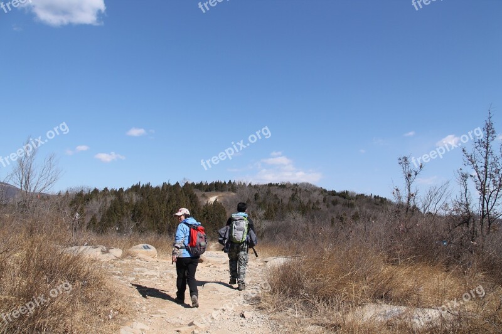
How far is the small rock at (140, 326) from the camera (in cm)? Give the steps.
Edge pixels: (132, 324), (149, 327)
Actual size ≈ 22.5 cm
Apparent size = √((149 − 132)² + (327 − 324)²) = 17 px
Focal length ≈ 340 px
Depth = focal length × actual size ÷ apparent size = 340 × 22.5 ÷ 17 = 450.0 cm
